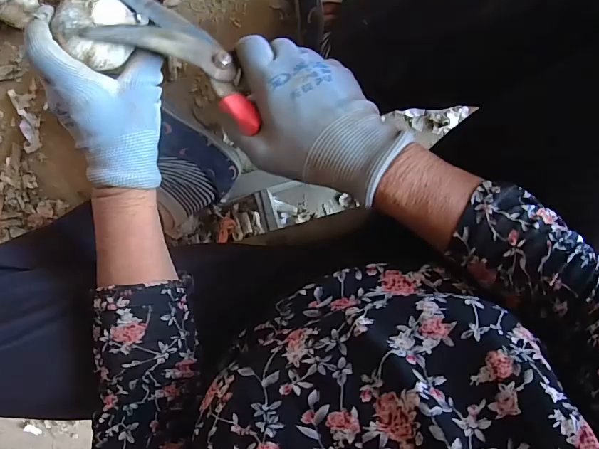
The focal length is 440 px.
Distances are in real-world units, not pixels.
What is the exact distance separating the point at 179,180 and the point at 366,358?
0.347 m

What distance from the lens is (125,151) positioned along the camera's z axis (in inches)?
11.13

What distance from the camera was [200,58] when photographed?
0.287 m

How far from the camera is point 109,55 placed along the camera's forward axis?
259 mm

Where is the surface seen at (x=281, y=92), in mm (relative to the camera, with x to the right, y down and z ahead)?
(-8, -87, 281)

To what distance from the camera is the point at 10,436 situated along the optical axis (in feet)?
3.109

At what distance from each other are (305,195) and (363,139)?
374 mm

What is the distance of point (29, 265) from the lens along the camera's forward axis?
344mm

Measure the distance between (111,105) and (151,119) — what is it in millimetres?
30

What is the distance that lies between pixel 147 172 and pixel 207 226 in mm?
326

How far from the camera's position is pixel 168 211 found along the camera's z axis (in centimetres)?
49.6

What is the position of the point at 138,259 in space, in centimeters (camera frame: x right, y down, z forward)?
(-11.4, 2.4, 29.7)

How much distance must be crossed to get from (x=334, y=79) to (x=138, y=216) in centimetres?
16.9

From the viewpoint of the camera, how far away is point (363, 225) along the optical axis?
442 millimetres

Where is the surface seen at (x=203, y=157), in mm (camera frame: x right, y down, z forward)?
(-114, -82, 524)

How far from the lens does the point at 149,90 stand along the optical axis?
0.924 feet

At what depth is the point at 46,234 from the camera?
0.391 metres
